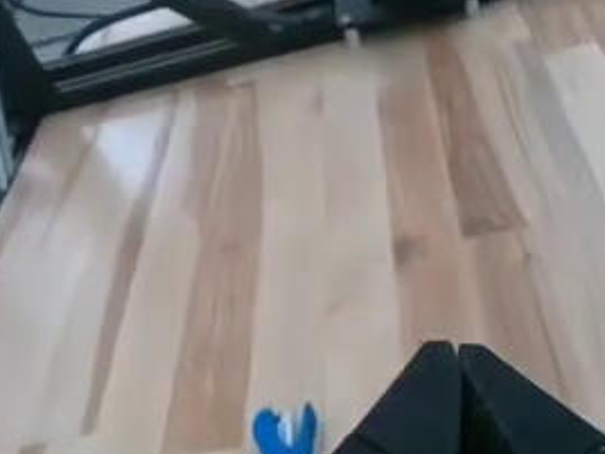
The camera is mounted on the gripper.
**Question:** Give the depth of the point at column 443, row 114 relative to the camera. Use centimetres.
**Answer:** 53.6 cm

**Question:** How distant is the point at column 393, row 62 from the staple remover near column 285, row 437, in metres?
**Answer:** 0.360 m

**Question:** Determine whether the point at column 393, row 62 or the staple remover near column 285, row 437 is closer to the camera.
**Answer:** the staple remover near column 285, row 437

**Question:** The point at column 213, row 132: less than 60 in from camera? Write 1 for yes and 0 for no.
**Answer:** 1

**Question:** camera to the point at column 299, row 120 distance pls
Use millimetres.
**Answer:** 591 mm

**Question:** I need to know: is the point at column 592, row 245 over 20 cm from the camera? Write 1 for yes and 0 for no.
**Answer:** 1

